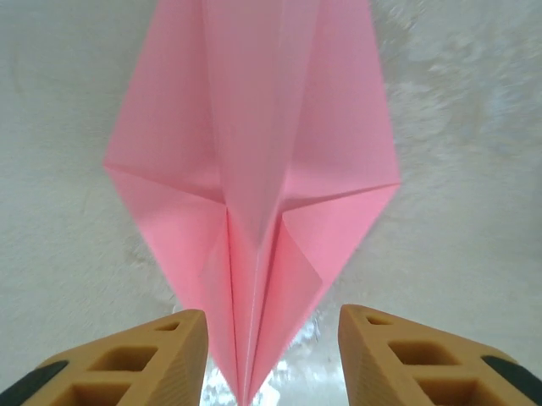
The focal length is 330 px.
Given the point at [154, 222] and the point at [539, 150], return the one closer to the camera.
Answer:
The point at [154, 222]
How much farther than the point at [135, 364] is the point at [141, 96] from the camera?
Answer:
Approximately 2.9 in
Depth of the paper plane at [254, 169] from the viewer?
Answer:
Approximately 5.6 in
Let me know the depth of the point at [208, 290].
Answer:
Approximately 5.6 in
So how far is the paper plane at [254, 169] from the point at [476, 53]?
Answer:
Approximately 4.8 in
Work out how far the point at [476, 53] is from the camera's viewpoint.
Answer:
Approximately 6.2 in
